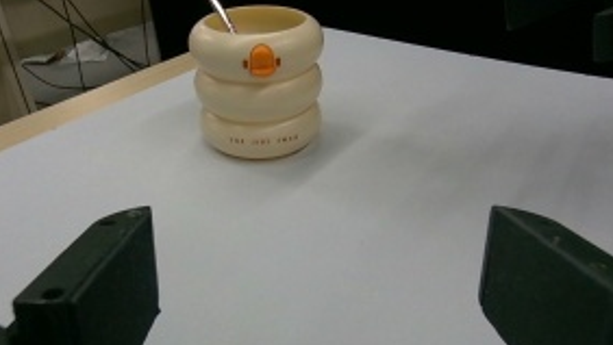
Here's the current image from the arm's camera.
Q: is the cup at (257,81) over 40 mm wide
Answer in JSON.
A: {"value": true}
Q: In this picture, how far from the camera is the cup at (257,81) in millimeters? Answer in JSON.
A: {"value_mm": 333}
